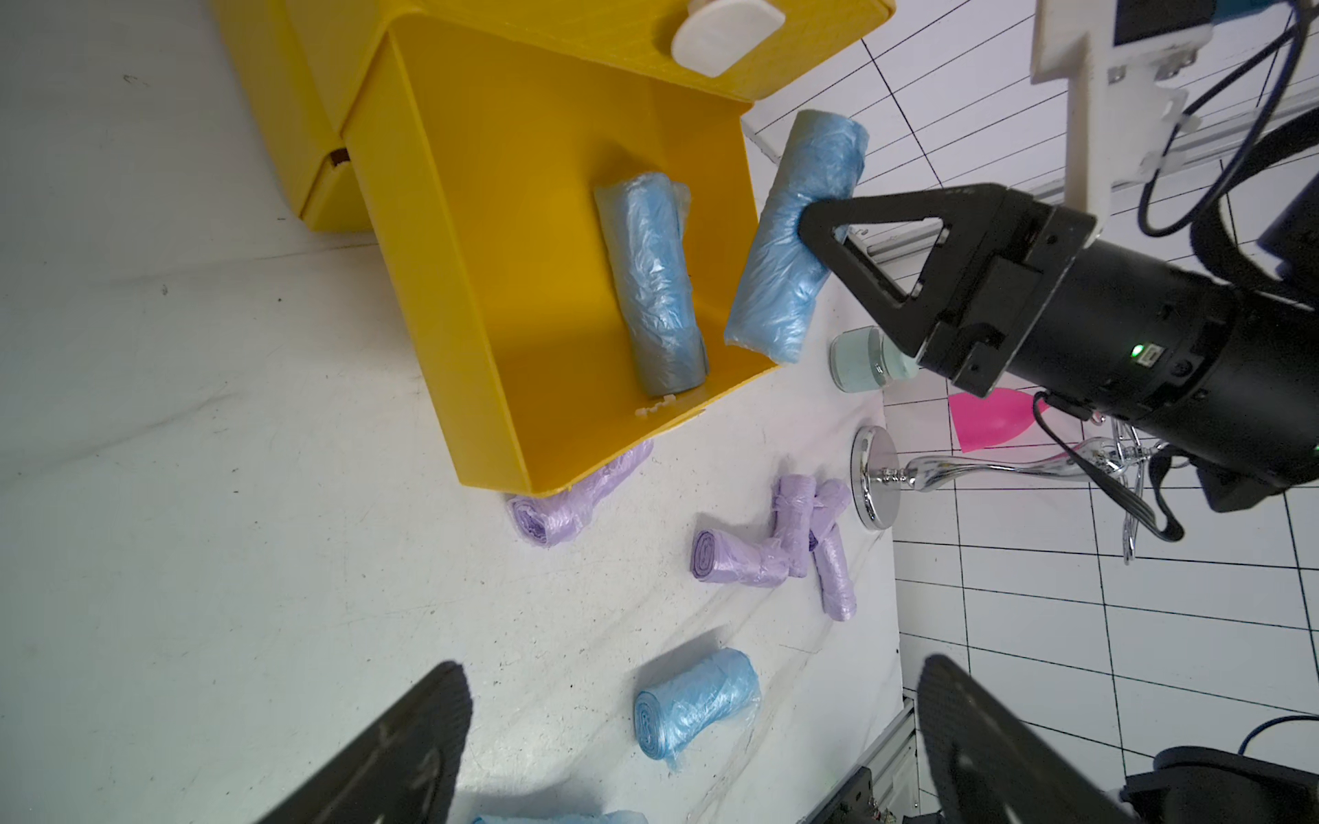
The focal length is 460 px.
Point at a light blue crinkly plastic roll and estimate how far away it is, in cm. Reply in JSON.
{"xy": [716, 688], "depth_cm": 35.5}
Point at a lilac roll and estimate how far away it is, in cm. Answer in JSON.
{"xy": [794, 499], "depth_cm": 48.0}
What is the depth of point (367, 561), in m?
0.23
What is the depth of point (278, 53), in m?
0.17
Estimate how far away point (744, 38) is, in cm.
16.8
